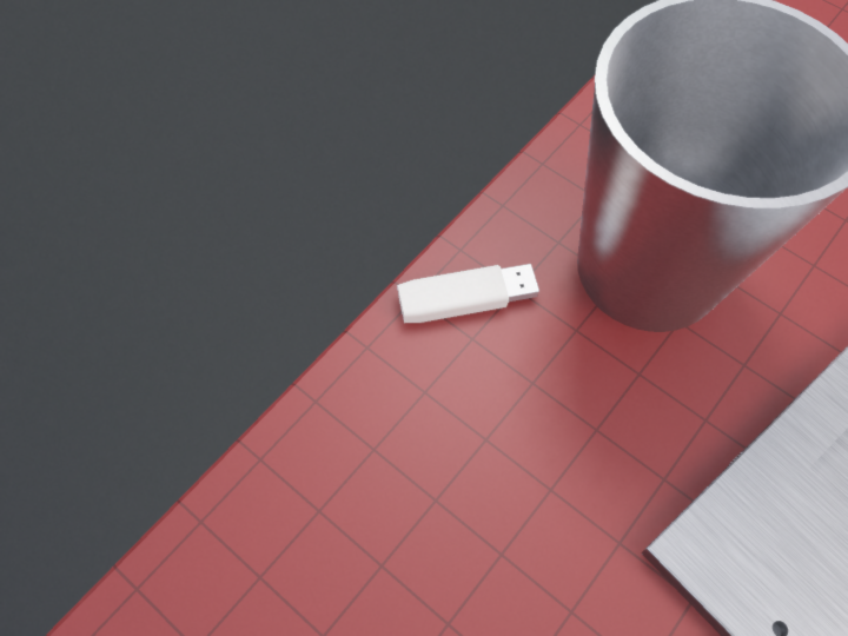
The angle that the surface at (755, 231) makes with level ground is 83 degrees.
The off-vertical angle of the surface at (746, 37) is 7 degrees.
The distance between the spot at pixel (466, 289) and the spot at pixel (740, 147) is 0.106 meters.
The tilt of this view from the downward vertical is 27 degrees.
